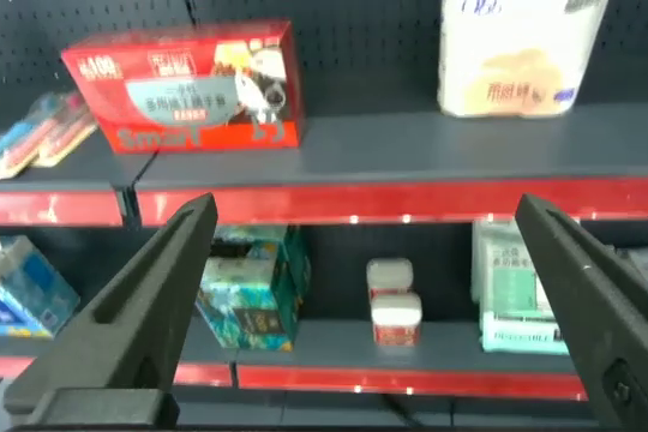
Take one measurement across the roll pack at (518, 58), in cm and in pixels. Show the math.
Physical size ≈ 15.7 cm
Opposite edges: (439, 58), (589, 58)
Size in pixels = 589 − 439 = 150 px
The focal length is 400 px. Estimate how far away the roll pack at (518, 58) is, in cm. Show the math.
Depth = focal length × physical size ÷ size in pixels = 400 × 15.7 ÷ 150 = 41.9 cm
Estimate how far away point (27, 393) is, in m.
0.065
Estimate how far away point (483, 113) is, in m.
0.478
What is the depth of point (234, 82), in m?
0.428
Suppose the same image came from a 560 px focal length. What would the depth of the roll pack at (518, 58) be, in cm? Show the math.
Depth = focal length × physical size ÷ size in pixels = 560 × 15.7 ÷ 150 = 58.6 cm
